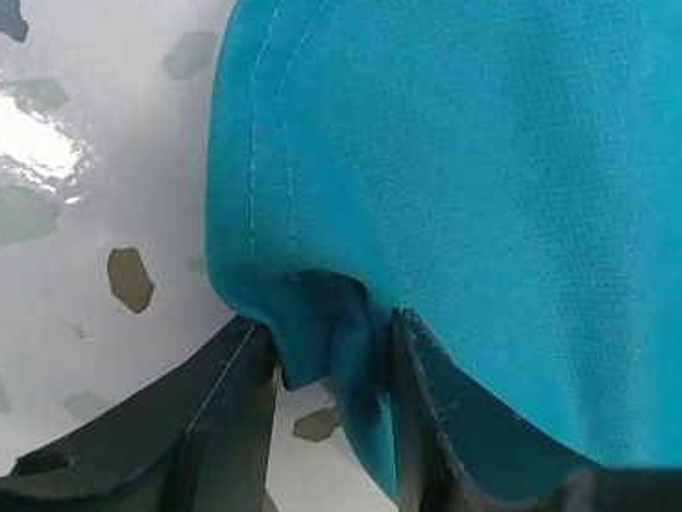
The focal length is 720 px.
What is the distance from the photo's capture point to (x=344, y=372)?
155 mm

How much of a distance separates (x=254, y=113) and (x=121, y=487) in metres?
0.088

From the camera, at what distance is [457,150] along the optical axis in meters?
0.146

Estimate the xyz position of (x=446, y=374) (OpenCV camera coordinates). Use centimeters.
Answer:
(1.5, 1.7, 10.4)

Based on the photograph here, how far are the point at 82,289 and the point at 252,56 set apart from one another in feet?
0.187

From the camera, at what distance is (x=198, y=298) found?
14.9 cm

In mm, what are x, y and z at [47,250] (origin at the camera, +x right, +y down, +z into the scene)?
(-57, -1, 142)

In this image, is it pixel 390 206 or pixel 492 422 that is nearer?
pixel 492 422

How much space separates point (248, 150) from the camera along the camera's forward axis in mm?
139

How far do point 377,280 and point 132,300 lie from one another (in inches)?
1.97

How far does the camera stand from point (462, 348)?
0.160 meters

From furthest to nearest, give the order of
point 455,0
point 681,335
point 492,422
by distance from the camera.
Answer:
point 681,335, point 455,0, point 492,422

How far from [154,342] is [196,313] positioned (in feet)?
0.035

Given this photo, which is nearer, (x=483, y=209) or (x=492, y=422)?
(x=492, y=422)

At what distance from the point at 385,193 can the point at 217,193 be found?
1.33 inches

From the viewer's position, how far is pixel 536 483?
0.219ft

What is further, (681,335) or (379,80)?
(681,335)

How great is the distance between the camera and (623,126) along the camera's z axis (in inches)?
5.82

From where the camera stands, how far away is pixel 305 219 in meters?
0.145

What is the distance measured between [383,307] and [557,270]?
39mm

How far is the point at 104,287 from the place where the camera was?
14.6 cm

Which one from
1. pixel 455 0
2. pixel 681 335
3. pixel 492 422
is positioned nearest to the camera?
pixel 492 422

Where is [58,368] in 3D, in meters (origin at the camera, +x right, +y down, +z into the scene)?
(-0.057, 0.022, 0.149)
